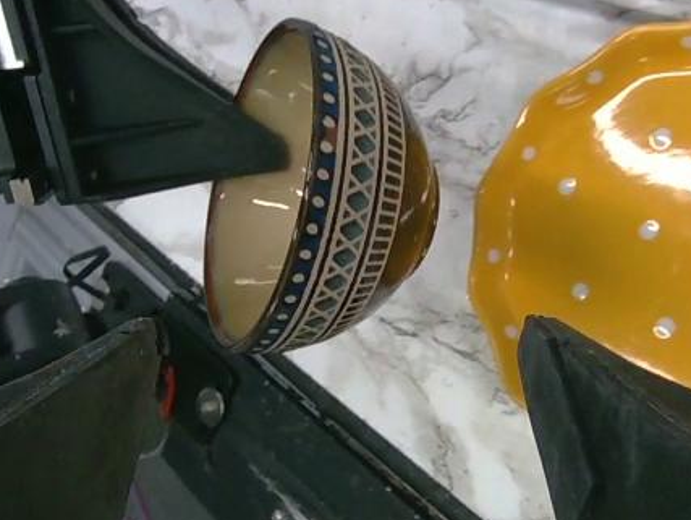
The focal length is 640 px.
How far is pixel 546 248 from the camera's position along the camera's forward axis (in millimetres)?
305

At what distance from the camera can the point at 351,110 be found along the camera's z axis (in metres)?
0.17

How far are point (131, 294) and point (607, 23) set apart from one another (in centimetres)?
43.3

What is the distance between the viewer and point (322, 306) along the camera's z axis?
185 mm

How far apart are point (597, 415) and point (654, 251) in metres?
0.19

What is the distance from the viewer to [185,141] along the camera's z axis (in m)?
0.25

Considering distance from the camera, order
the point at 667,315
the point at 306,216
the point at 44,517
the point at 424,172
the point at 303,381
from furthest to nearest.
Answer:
the point at 303,381 > the point at 667,315 > the point at 424,172 > the point at 306,216 > the point at 44,517

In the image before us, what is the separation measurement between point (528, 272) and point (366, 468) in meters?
0.19

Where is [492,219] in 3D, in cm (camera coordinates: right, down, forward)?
(7.4, -2.0, 31.6)

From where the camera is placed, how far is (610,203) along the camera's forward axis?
0.28 meters

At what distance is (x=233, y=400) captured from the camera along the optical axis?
498 mm

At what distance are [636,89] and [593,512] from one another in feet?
0.74

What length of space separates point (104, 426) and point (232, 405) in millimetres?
389

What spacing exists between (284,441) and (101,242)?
28.6 centimetres

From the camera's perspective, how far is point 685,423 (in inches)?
3.23

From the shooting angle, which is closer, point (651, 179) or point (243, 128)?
point (243, 128)

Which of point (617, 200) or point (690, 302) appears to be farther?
point (617, 200)

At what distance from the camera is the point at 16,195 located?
0.22 m

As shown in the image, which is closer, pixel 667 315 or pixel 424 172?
pixel 424 172

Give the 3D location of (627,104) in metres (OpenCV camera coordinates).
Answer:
(0.128, -0.071, 0.282)

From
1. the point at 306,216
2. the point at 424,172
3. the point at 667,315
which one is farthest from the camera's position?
the point at 667,315

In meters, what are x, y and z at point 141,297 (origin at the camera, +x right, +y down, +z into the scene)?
(-0.177, 0.032, 0.559)

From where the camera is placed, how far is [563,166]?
301 millimetres
